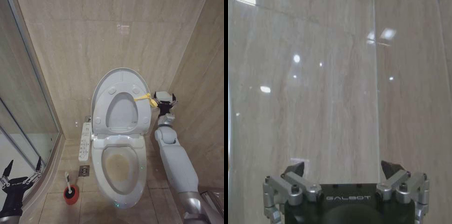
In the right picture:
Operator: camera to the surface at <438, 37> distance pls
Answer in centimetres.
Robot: Around 33.8 centimetres
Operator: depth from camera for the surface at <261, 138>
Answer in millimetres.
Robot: Around 427 millimetres
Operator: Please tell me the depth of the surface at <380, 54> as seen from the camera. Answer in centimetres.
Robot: Around 58.0 centimetres
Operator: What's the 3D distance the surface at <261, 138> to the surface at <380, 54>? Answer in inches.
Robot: Around 17.3 inches
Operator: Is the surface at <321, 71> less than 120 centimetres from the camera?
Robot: Yes
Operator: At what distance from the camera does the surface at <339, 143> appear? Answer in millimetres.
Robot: Around 485 millimetres
